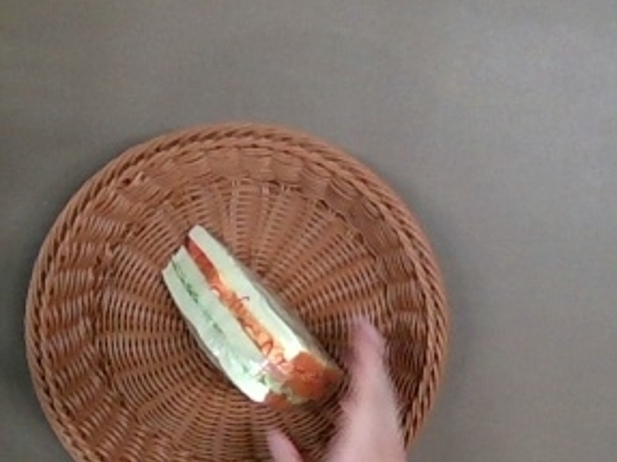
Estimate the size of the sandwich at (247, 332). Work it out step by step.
True size ~ 14.6 cm
Edges: (172, 258), (315, 400)
Size in the image = sqrt((315 - 172)**2 + (400 - 258)**2) = 202 px
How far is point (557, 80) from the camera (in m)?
0.610
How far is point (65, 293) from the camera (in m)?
0.588
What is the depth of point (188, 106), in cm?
60.3
